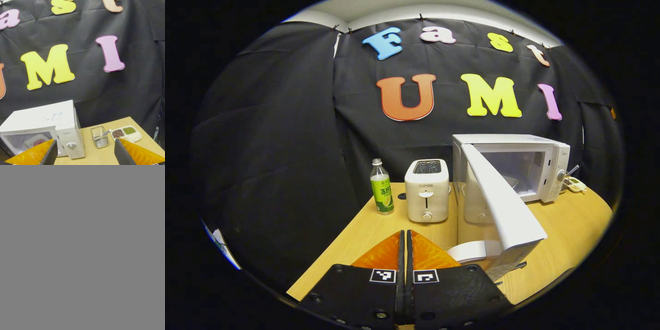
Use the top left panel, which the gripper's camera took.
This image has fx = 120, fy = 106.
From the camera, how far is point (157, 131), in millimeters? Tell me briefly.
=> Measured from the camera, point (157, 131) is 1022 millimeters away.
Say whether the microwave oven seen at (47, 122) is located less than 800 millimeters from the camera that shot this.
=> yes
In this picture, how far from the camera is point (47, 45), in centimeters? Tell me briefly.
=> The distance from the camera to point (47, 45) is 78.2 centimeters.
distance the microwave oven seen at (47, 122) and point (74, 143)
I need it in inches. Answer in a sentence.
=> The microwave oven seen at (47, 122) and point (74, 143) sit about 6.3 inches from each other.
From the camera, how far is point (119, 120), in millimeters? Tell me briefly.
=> The distance from the camera to point (119, 120) is 782 millimeters.
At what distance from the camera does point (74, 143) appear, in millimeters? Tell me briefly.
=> In camera coordinates, point (74, 143) has a depth of 431 millimeters.
